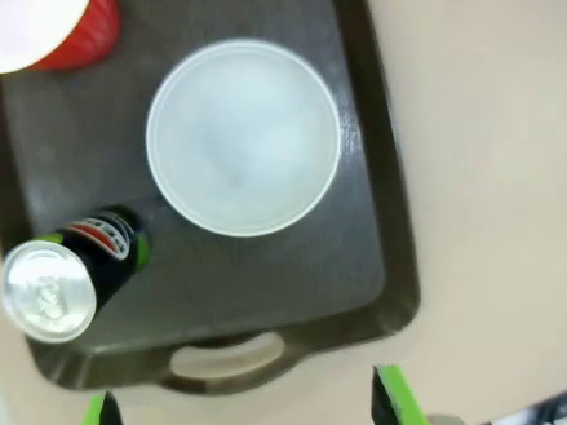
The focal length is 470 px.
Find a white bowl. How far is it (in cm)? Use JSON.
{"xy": [244, 127], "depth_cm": 28.0}
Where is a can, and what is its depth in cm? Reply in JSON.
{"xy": [61, 275], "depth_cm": 21.5}
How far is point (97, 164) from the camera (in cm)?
31.5
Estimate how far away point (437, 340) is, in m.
0.345
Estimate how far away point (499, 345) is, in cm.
34.8
